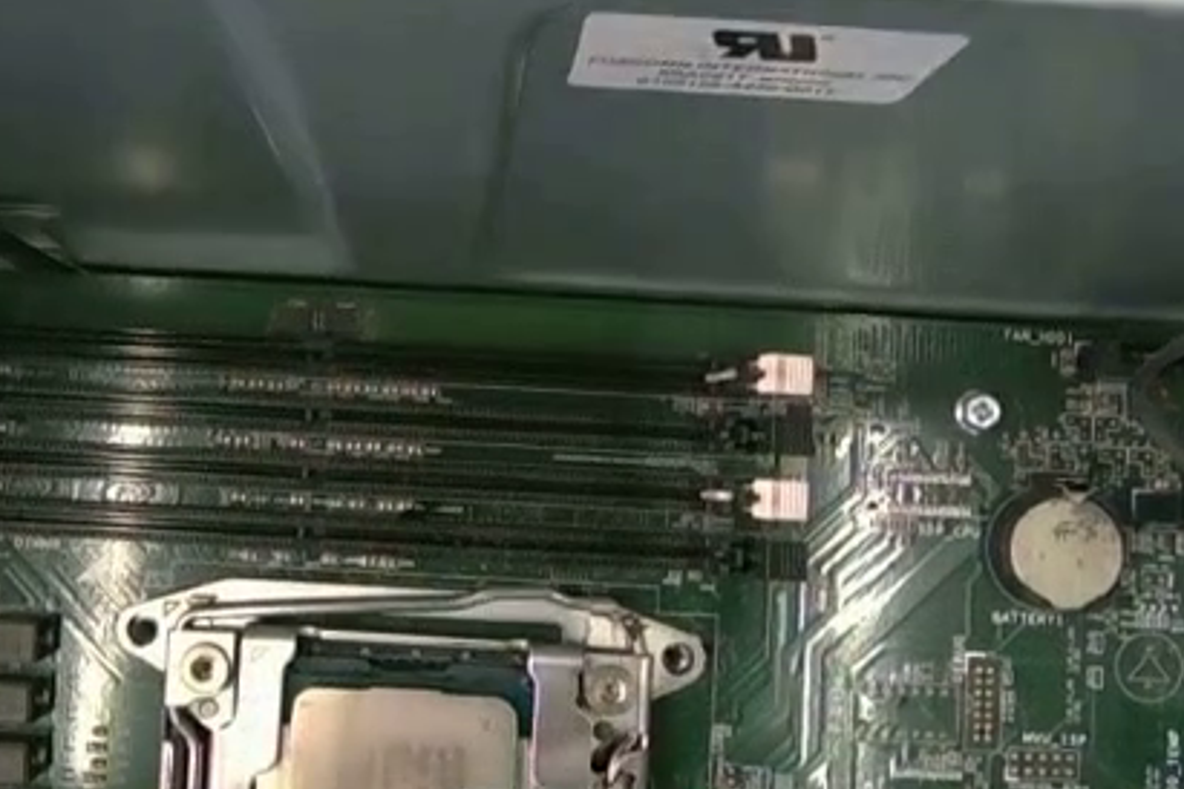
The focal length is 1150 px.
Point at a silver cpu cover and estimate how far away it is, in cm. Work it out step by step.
Pixel: (332, 712)
Edges: (161, 766), (644, 786)
Span in the image = √((644 − 161)² + (786 − 766)²) = 483 px
True span ≈ 8.2 cm
Distance = focal length × true span ÷ span in the image = 1150 × 8.2 ÷ 483 = 19.5 cm
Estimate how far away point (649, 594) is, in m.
0.201
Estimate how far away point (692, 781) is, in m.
0.200
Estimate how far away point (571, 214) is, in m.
0.154
